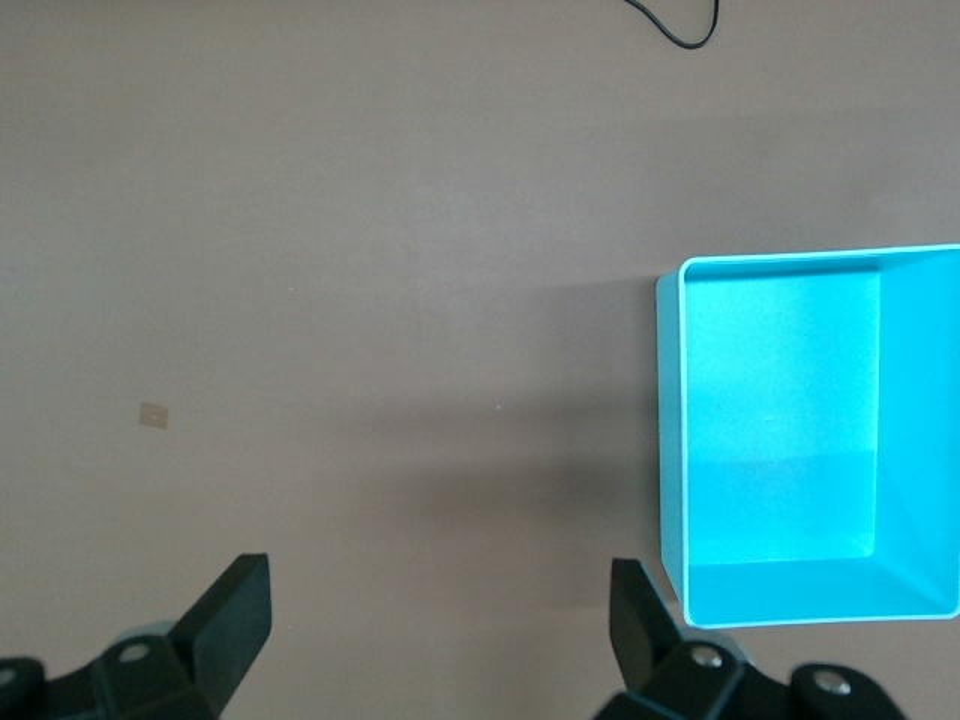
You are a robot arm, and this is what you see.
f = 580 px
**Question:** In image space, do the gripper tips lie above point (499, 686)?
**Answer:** yes

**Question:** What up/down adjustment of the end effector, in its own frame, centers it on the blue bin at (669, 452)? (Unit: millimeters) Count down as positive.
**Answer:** 69

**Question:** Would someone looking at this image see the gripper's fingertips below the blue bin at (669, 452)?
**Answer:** yes

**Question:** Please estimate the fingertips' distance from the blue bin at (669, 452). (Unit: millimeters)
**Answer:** 427

